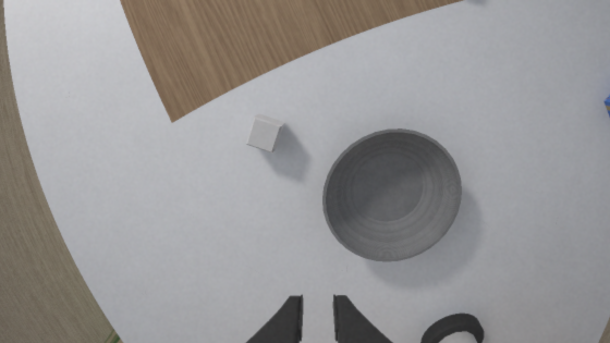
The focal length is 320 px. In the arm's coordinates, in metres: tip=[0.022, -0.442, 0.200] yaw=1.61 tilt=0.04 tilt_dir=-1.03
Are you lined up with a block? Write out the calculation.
Block: pixel (265, 133)
Where the gripper would land: (323, 156)
Gap right in the picture ≈ -0.051 m
Gap up in the picture ≈ 0.027 m
Picture right, in the arm's axes = (cos(yaw), sin(yaw)) = (cos(1.61), sin(1.61)) = (-0.039, 0.999)
Picture up, in the arm's axes = (-sin(yaw), cos(yaw)) = (-0.999, -0.039)
Move = gap right * picture right + gap up * picture up = -0.051 * (-0.039, 0.999) + 0.027 * (-0.999, -0.039) = (-0.025, -0.052) m
New position = tip + move = (0.022, -0.442) + (-0.025, -0.052) = (-0.003, -0.494) m
Distance to move = sqrt((-0.025)^2 + (-0.052)^2) = 0.058 m
Lined up (within 0.02 m)? 0.058 >= 0.02, so no
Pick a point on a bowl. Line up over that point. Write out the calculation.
Bowl: pixel (392, 195)
Where the gripper would land: (323, 156)
Gap right in the picture ≈ 0.069 m
Gap up in the picture ≈ -0.038 m
Picture right, in the arm's axes = (cos(yaw), sin(yaw)) = (cos(1.61), sin(1.61)) = (-0.039, 0.999)
Picture up, in the arm's axes = (-sin(yaw), cos(yaw)) = (-0.999, -0.039)
Move = gap right * picture right + gap up * picture up = 0.069 * (-0.039, 0.999) + (-0.038) * (-0.999, -0.039) = (0.035, 0.070) m
New position = tip + move = (0.022, -0.442) + (0.035, 0.070) = (0.057, -0.372) m
Distance to move = sqrt(0.035^2 + 0.070^2) = 0.078 m
Lined up already (within 0.02 m)? 0.078 >= 0.02, so no
